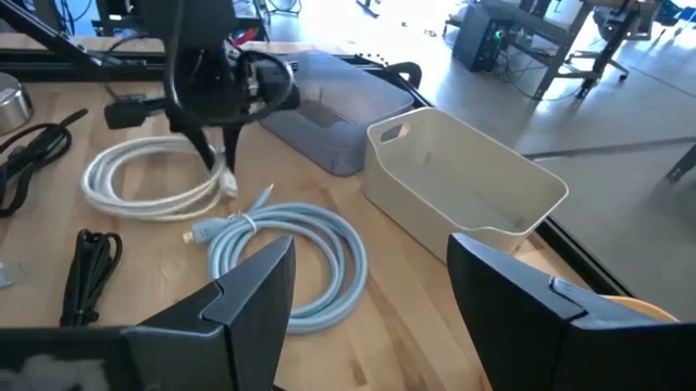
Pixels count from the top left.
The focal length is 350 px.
[INFO] depth reading for the coil near 120,173: 39.1 cm
[INFO] point-to-point distance the coil near 120,173–the spot at pixel 599,230: 213.9 cm
[INFO] the spot at pixel 439,323 depth (from camera): 31.4 cm
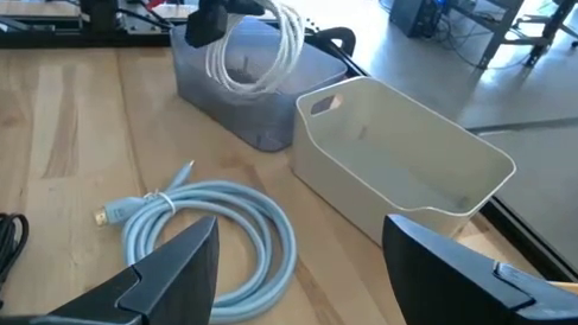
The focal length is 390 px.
[INFO] depth reading for the spot at pixel 482,121: 245.2 cm
[INFO] point-to-point distance the spot at pixel 505,76–the spot at pixel 335,210: 321.0 cm
[INFO] the translucent grey bin near 251,109 depth (from camera): 42.8 cm
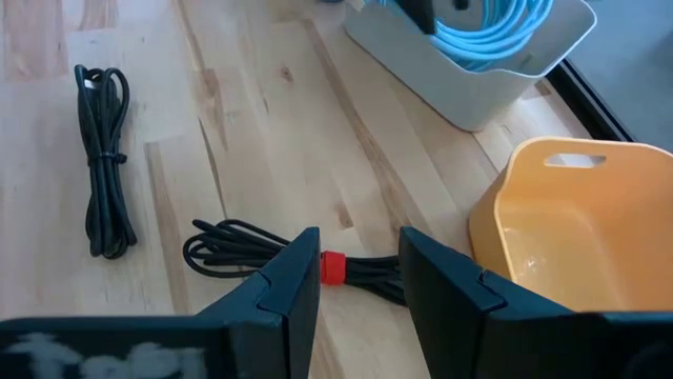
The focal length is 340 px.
[INFO] depth reading for the spot at pixel 453,112: 31.2 cm
[INFO] point-to-point distance the spot at pixel 604,217–the spot at pixel 453,112: 15.0 cm
[INFO] the spot at pixel 167,164 depth (from camera): 25.1 cm
